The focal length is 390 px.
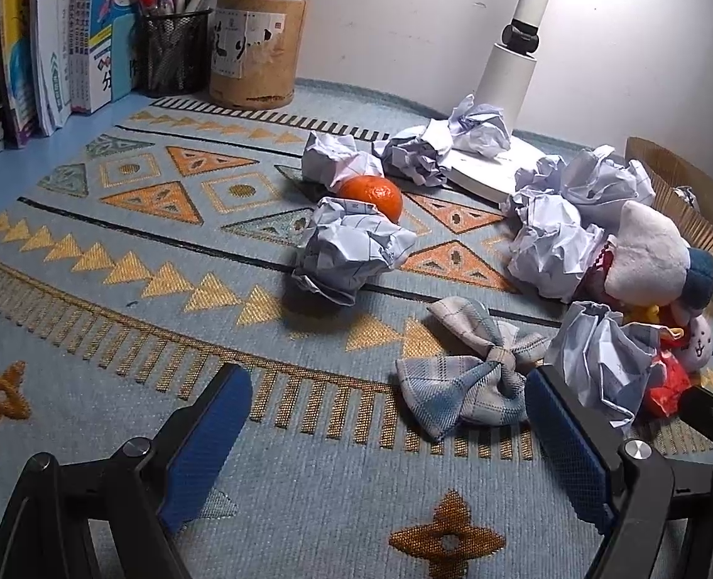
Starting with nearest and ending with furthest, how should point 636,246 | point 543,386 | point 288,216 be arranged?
point 543,386 < point 636,246 < point 288,216

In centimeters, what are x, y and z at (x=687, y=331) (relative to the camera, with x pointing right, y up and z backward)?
(20.4, -3.1, -17.4)

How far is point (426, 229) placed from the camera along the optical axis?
0.254 meters

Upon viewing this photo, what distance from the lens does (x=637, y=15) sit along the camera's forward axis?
0.269 metres

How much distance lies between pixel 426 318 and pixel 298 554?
0.131 metres

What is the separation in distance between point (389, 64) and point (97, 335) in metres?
0.394

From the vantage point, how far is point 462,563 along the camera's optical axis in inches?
4.44

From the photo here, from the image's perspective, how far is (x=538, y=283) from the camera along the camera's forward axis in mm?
219

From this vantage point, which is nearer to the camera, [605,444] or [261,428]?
[605,444]

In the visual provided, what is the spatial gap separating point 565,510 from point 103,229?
28.8 cm

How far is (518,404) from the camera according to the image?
14.9 cm

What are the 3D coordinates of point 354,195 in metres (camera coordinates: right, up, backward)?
(-0.001, 0.055, -0.221)

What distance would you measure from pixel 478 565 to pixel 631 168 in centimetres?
25.0

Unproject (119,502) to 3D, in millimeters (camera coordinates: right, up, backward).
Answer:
(-47, -42, -56)

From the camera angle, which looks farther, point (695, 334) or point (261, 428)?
point (695, 334)

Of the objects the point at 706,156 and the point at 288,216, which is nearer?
the point at 288,216

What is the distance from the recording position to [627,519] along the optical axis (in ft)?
0.154

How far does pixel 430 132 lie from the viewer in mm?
259

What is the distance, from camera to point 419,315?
199mm

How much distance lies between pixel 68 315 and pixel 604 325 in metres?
0.254

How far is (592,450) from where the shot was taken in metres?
0.070

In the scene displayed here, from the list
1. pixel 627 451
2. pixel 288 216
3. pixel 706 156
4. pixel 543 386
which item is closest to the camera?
pixel 627 451

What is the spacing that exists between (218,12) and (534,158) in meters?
0.357
